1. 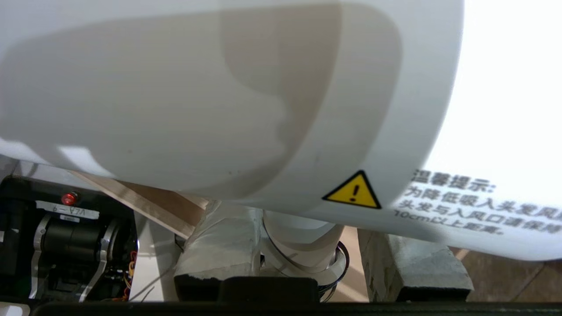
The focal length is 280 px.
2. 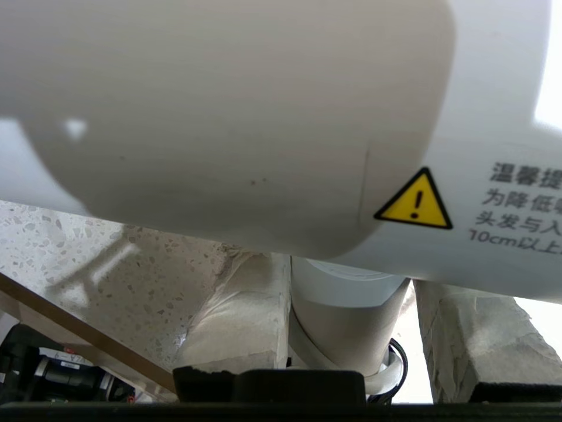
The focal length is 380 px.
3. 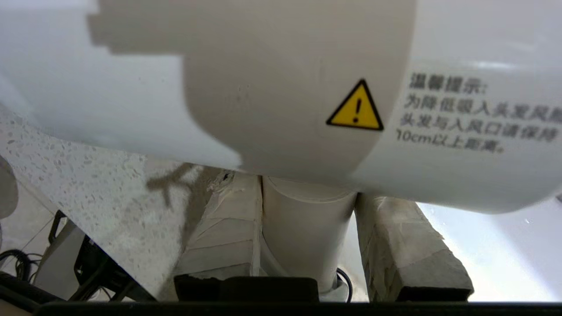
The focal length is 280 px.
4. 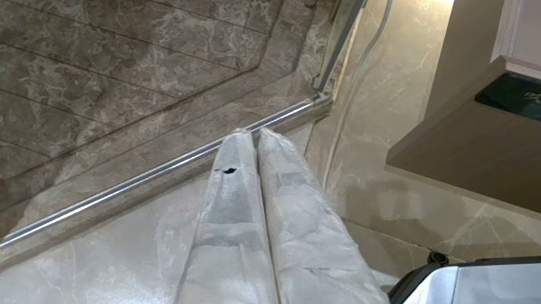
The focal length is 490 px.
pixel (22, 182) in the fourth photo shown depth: 0.65 m
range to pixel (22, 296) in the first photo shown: 0.59 m
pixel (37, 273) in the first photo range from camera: 0.59 m
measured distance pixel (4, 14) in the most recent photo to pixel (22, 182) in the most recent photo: 0.29 m
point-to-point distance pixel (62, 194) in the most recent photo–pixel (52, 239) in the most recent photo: 0.06 m
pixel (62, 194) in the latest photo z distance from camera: 0.65 m
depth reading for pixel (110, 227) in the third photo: 0.22 m
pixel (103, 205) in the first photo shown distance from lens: 0.56 m
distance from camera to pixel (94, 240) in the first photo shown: 0.58 m
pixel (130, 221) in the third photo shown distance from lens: 0.22 m
